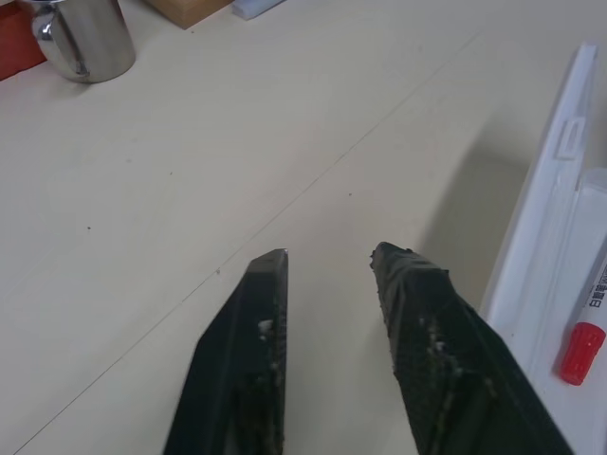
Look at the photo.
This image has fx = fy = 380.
Tell me: the surface at (166, 343) or the surface at (428, 181), which is nearer the camera? Answer: The nearer to the camera, of the surface at (166, 343) and the surface at (428, 181), is the surface at (166, 343).
Please tell me the depth of the surface at (46, 396) as seen from the camera. Round it. Answer: The surface at (46, 396) has a depth from the camera of 18 centimetres.
Is the distance from the camera to the surface at (402, 384) smaller than the distance from the camera to the surface at (385, 189)? True or false? Answer: True.
Roughly how far is the surface at (385, 189) from the surface at (137, 172) in the actual scene? Round it. Answer: The Euclidean distance from the surface at (385, 189) to the surface at (137, 172) measures 17 centimetres.
Guess how far the surface at (201, 186) is from the lens. Round it. Answer: From where the picture was taken, the surface at (201, 186) is about 25 centimetres away.
